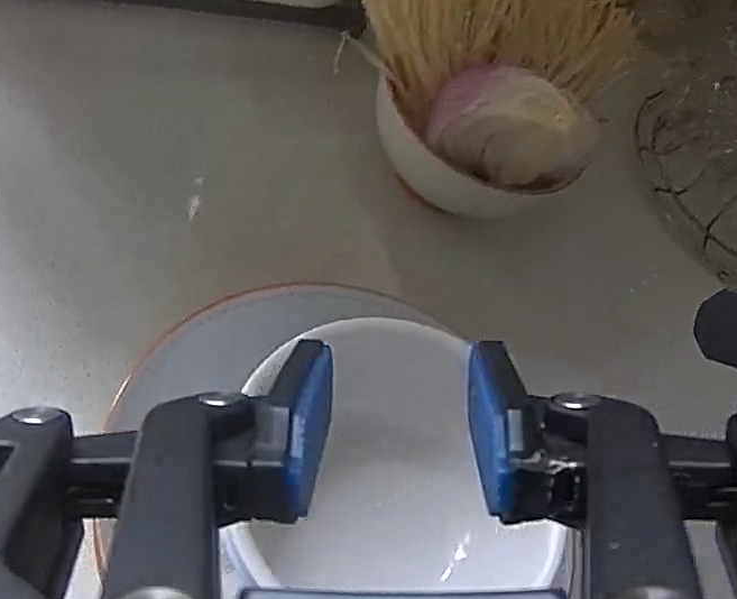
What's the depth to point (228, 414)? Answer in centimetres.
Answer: 10.7
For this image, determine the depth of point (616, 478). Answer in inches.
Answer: 3.4
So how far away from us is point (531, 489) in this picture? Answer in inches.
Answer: 4.1
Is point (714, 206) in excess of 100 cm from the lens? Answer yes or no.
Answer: No.
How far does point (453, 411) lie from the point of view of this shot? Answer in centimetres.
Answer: 31.5
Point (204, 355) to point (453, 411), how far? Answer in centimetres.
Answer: 9.5
